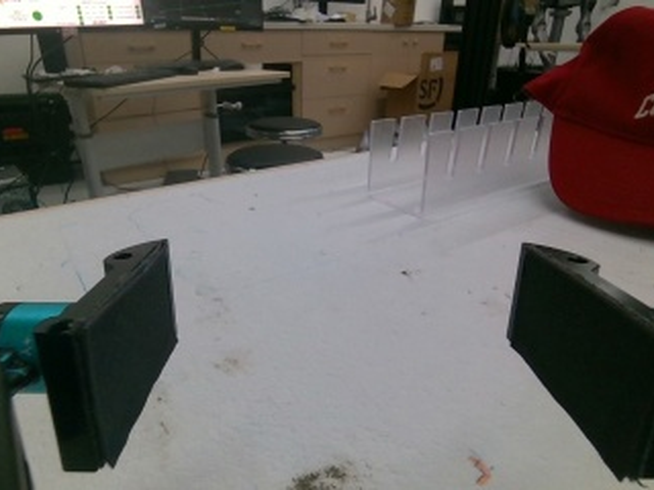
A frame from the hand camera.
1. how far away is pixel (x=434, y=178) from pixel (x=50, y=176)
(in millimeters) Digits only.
2386
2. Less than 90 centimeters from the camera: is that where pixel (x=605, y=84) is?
Yes
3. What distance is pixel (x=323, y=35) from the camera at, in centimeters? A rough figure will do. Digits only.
269
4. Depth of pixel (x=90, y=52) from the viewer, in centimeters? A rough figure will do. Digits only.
213
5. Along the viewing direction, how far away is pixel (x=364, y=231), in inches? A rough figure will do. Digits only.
13
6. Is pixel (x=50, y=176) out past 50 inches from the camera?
Yes
